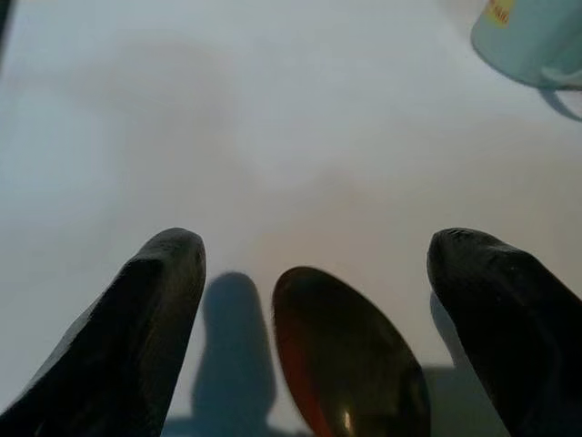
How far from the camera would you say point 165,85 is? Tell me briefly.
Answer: Approximately 18.0 centimeters.
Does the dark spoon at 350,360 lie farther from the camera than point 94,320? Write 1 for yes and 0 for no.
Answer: 1
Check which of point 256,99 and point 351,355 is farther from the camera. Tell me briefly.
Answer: My answer is point 256,99.
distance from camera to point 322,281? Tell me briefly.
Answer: It's 12.0 centimeters away.
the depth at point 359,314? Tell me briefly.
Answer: Depth: 11.3 centimeters.
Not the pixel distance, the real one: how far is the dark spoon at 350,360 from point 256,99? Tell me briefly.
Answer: Approximately 13.3 centimeters.
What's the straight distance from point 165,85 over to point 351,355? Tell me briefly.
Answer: 15.1 centimeters or so.
